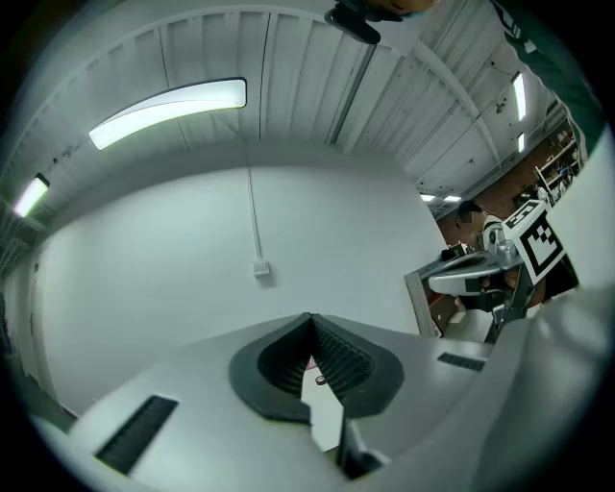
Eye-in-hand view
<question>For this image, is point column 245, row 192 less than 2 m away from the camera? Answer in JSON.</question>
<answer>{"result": true}</answer>
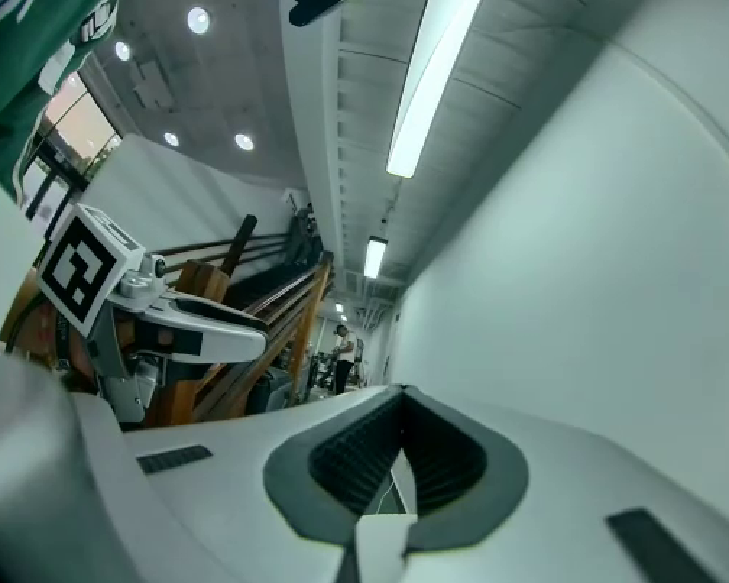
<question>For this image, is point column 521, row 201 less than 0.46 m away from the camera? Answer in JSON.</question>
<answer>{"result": false}</answer>
